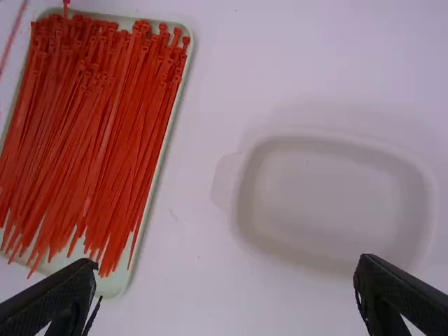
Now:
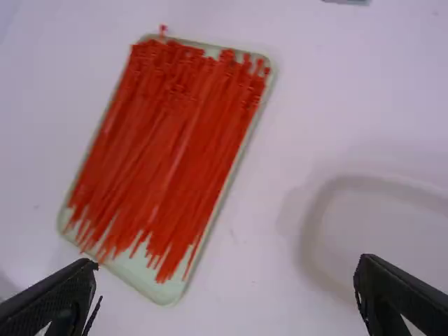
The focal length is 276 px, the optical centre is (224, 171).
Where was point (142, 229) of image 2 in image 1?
[76, 225]
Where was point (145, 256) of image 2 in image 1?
[85, 252]
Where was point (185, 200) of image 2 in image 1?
[118, 186]
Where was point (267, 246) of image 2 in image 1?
[207, 220]
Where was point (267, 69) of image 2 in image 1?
[186, 39]
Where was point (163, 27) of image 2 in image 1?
[67, 1]
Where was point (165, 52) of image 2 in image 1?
[73, 28]
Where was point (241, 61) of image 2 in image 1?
[158, 32]
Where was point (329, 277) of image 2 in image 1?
[269, 239]
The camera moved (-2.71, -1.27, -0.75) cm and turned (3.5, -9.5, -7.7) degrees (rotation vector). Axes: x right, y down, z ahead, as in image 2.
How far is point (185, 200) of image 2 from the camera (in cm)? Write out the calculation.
Match in image 1: (118, 186)
Lens distortion: small
With the camera's turn undone = (118, 186) rotated by (-3.5, 9.5, 7.7) degrees = (165, 191)
Shift in x = 165 − 185 = -20 px
Pixels from centre = 165 − 224 = -59 px
Depth = (focal length × move right − pixels from centre × move ahead) / shift = (276 × (-2.71) − (-59) × (-0.75)) / (-20) = (-747.96 − 44.25) / (-20) = -792.21 / (-20) = 39.6 cm
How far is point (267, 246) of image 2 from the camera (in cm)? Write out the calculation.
Match in image 1: (207, 220)
Lens distortion: small
With the camera's turn undone = (207, 220) rotated by (-3.5, 9.5, 7.7) degrees = (245, 238)
Shift in x = 245 − 267 = -22 px
Pixels from centre = 245 − 224 = 21 px
Depth = (focal length × move right − pixels from centre × move ahead) / shift = (276 × (-2.71) − 21 × (-0.75)) / (-22) = (-747.96 − (-15.75)) / (-22) = -732.21 / (-22) = 33.3 cm
